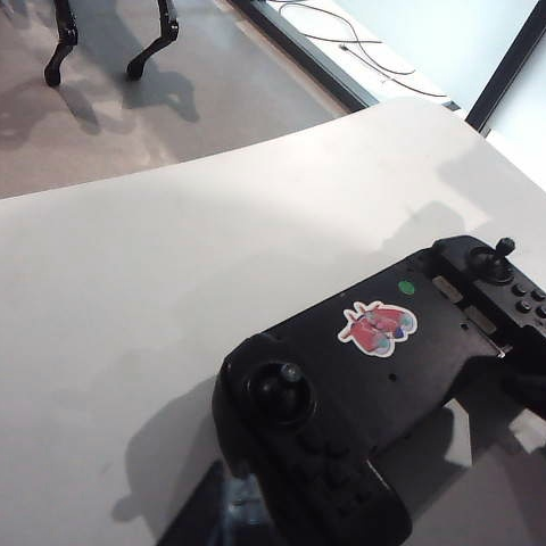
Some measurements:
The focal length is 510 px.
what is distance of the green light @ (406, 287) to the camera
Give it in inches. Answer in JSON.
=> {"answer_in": 13}
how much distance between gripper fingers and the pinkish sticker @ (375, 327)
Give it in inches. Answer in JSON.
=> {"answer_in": 8}
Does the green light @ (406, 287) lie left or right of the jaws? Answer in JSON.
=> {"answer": "right"}
